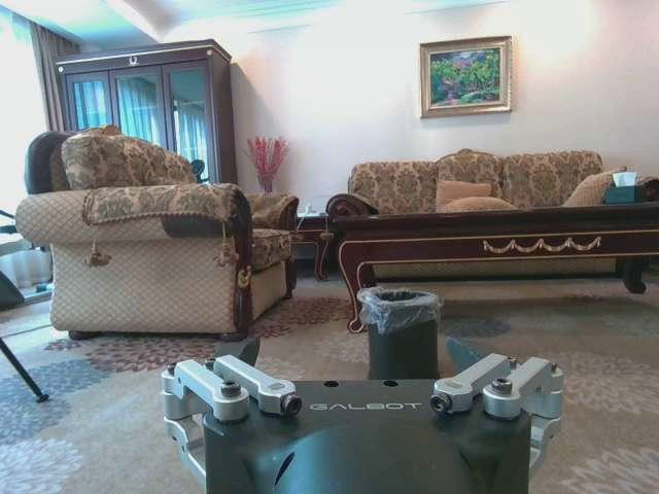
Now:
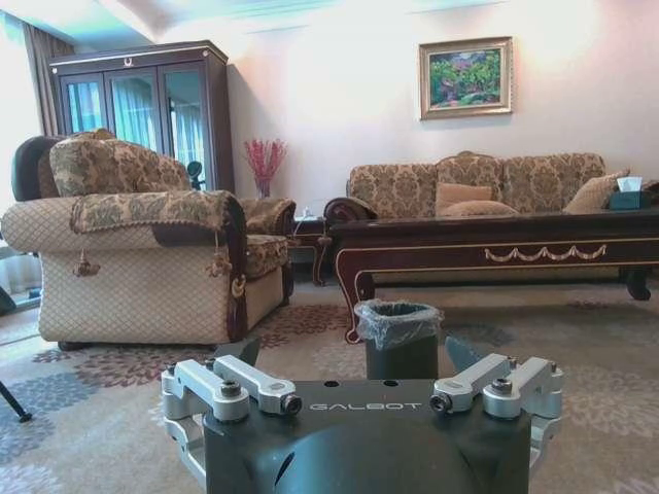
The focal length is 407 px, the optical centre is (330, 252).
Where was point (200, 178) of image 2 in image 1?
[203, 176]
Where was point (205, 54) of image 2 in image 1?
[209, 53]
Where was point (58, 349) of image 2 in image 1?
[68, 338]
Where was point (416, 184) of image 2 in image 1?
[417, 181]
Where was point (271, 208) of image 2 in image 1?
[274, 203]
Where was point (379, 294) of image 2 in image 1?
[381, 285]
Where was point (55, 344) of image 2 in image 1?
[65, 333]
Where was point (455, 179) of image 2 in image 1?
[455, 176]
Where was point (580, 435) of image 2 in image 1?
[572, 413]
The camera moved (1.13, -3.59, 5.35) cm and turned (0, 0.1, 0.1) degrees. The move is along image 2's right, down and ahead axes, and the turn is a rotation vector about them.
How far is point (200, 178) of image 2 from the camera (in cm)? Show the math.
Same point in image 1: (203, 176)
Lens distortion: small
Corrected for the turn = (203, 176) rotated by (0, -0.1, -0.1) degrees = (202, 176)
Parallax in x = 202 − 200 = 2 px, too small to triangulate
Depth ≈ 368.9 cm
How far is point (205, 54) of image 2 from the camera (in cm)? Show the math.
Same point in image 1: (209, 53)
Lens distortion: small
Corrected for the turn = (209, 53) rotated by (0, -0.1, -0.1) degrees = (208, 53)
Parallax in x = 208 − 205 = 3 px, too small to triangulate
Depth ≈ 347.6 cm
